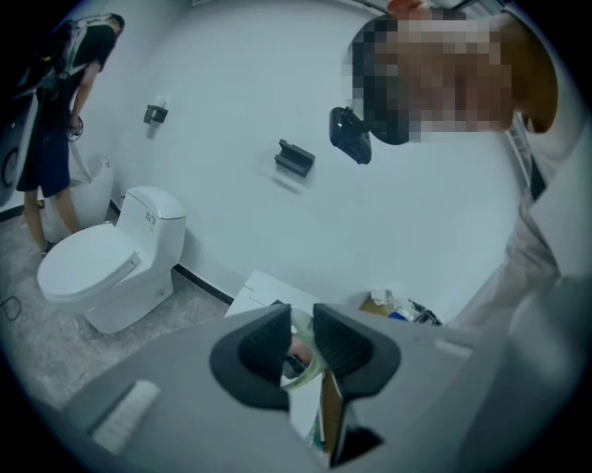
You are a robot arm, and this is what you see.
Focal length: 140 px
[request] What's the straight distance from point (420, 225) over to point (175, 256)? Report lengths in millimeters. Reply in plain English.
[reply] Between point (420, 225) and point (175, 256), the distance is 1398 mm.
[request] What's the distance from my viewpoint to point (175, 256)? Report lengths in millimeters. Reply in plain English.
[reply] The depth of point (175, 256) is 605 mm.
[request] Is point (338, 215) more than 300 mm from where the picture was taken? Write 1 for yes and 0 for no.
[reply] 1
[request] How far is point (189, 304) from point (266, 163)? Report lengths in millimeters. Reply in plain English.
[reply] Taking depth into account, point (189, 304) and point (266, 163) are 1060 mm apart.
